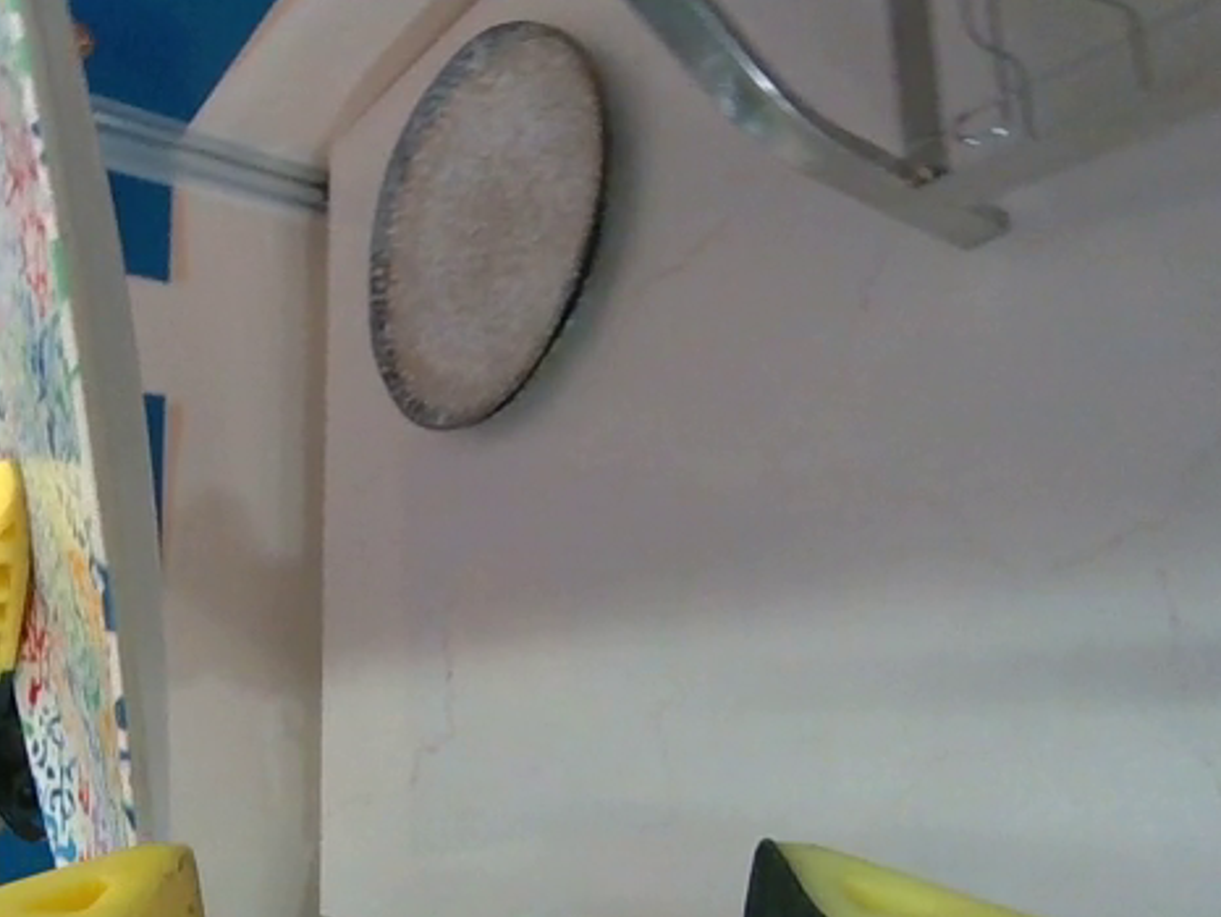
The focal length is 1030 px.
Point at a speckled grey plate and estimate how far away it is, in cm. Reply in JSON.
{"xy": [493, 197], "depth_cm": 69.1}
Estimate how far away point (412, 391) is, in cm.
75.5
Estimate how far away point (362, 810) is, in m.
0.816
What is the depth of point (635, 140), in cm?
61.3
